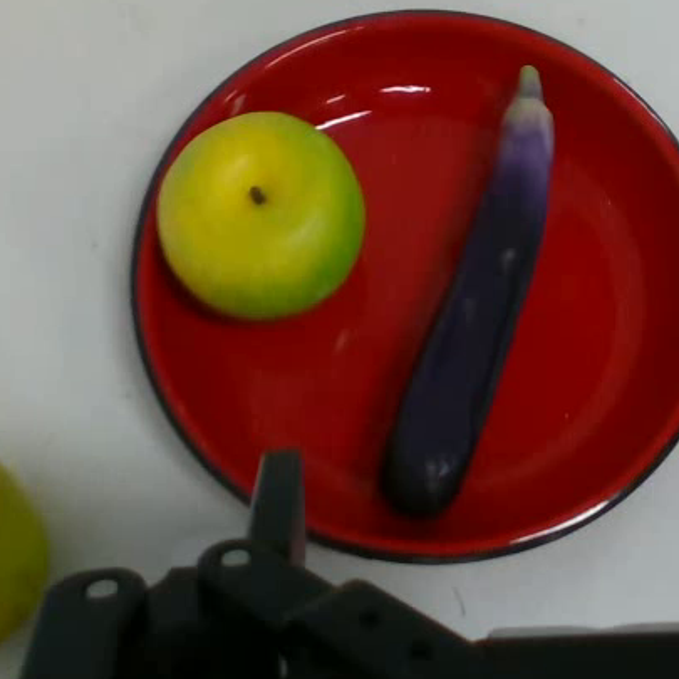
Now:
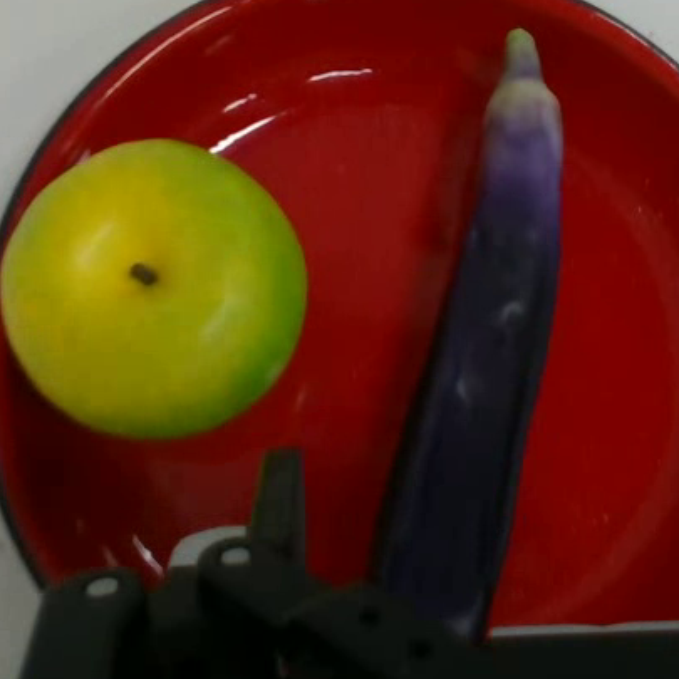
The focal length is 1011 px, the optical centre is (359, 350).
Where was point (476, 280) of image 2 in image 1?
[484, 228]
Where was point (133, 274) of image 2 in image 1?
[250, 194]
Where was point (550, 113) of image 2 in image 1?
[546, 122]
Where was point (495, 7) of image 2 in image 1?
[512, 50]
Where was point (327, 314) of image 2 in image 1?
[376, 257]
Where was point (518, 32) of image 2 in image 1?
[528, 67]
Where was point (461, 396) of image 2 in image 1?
[467, 308]
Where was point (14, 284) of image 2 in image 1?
[171, 195]
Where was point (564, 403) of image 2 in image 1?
[542, 331]
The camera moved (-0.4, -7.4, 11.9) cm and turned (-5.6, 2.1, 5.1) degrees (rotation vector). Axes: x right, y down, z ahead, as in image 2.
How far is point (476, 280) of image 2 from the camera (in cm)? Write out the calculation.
Same point in image 1: (484, 228)
Lens distortion: small
Corrected for the turn = (484, 228) rotated by (5.6, -2.1, -5.1) degrees = (432, 118)
Disparity in y = 118 − 280 = -162 px
Pixels from centre = 118 − 350 = -232 px
Depth = (focal length × move down − pixels from centre × move ahead) / disparity = (1011 × (-7.4) − (-232) × 11.9) / (-162) = (-7481.4 − (-2760.8)) / (-162) = -4720.6 / (-162) = 29.1 cm
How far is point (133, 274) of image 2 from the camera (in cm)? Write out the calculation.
Same point in image 1: (250, 194)
Lens distortion: small
Corrected for the turn = (250, 194) rotated by (5.6, -2.1, -5.1) degrees = (192, 102)
Disparity in y = 102 − 274 = -172 px
Pixels from centre = 102 − 350 = -248 px
Depth = (focal length × move down − pixels from centre × move ahead) / disparity = (1011 × (-7.4) − (-248) × 11.9) / (-172) = (-7481.4 − (-2951.2)) / (-172) = -4530.2 / (-172) = 26.3 cm
